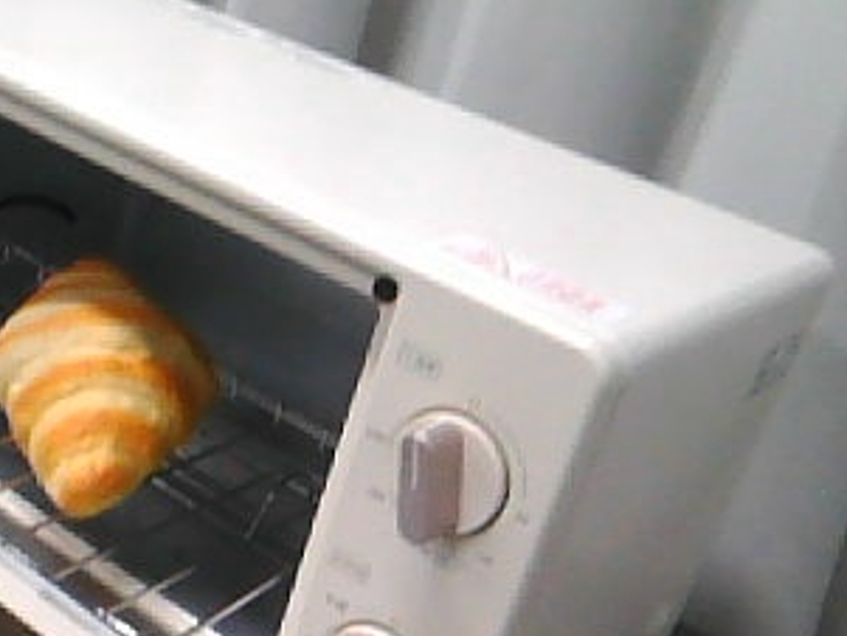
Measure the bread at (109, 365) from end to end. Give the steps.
Physical size ≈ 7.1 cm
Endpoints: (24, 451), (161, 314)
Size in pixels = √((161 − 24)² + (451 − 314)²) = 194 px
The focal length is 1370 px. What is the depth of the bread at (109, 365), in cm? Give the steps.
Depth = focal length × physical size ÷ size in pixels = 1370 × 7.1 ÷ 194 = 50.1 cm
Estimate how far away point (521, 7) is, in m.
0.644
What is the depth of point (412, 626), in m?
0.399
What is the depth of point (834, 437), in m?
0.594
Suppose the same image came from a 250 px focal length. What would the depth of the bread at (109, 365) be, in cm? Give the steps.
Depth = focal length × physical size ÷ size in pixels = 250 × 7.1 ÷ 194 = 9.1 cm
